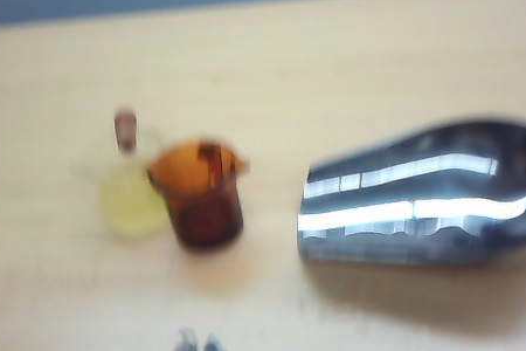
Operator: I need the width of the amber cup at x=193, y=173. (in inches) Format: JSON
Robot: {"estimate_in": 2.0}
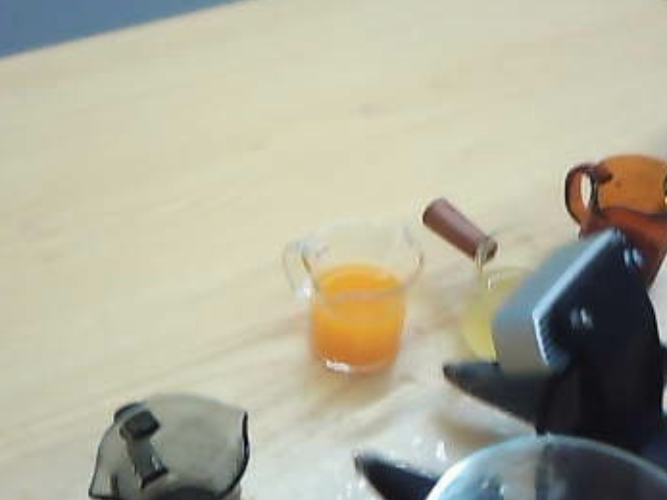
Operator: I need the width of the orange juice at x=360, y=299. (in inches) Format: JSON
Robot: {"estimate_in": 1.9}
